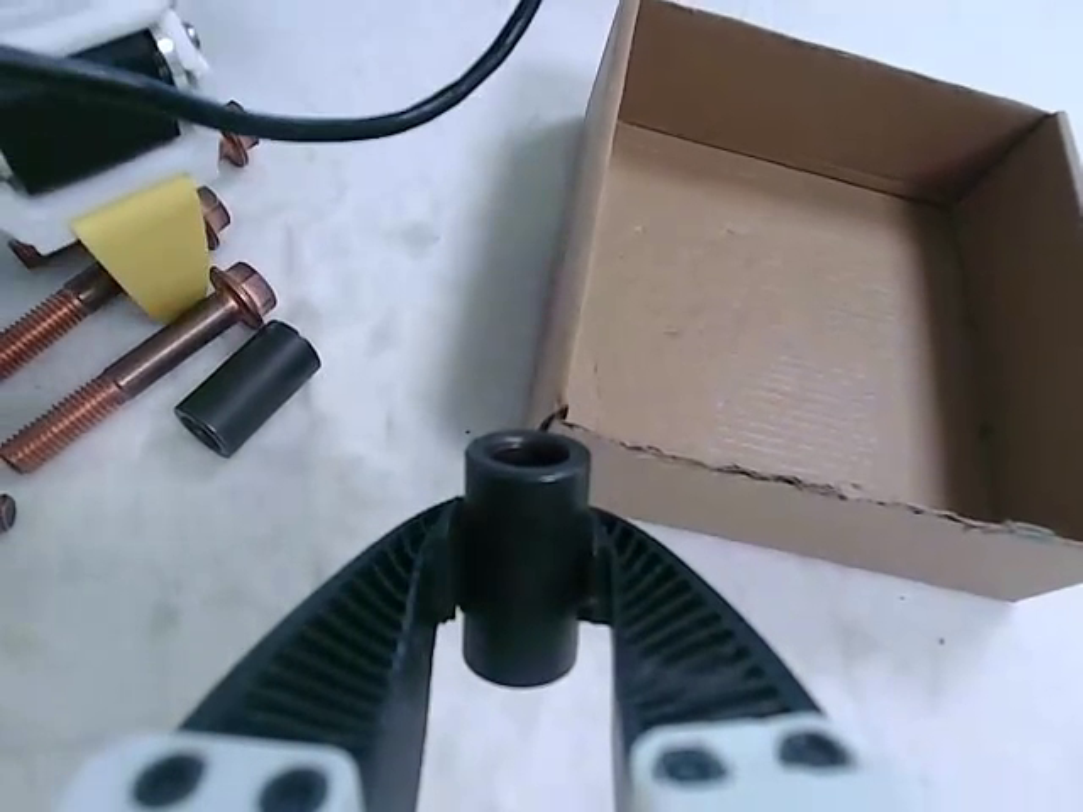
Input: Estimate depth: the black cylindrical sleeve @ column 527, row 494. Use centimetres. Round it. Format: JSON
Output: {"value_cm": 12}
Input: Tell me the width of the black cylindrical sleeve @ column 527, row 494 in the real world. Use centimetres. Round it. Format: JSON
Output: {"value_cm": 2}
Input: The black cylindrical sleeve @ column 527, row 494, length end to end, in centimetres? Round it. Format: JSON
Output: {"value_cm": 4}
